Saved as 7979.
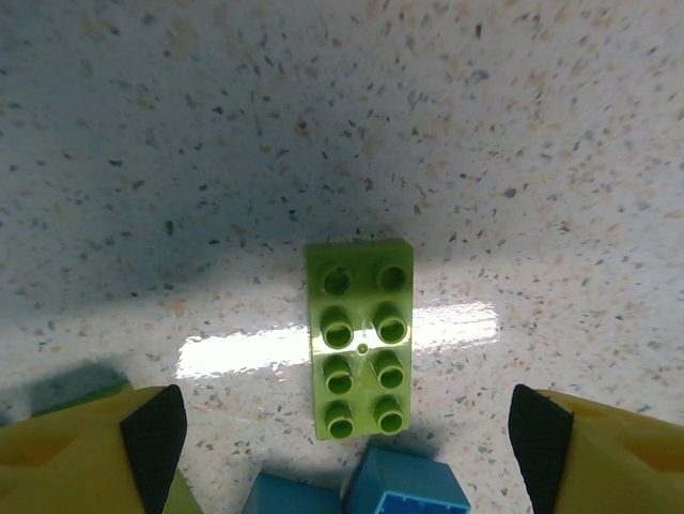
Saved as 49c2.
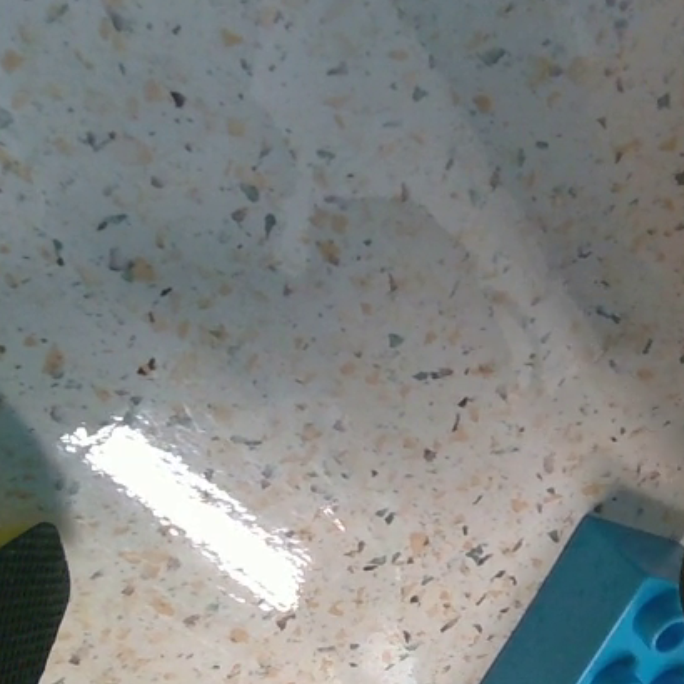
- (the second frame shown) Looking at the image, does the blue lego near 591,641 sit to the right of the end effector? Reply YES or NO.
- YES.
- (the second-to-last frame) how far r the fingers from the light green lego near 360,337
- 35 mm.
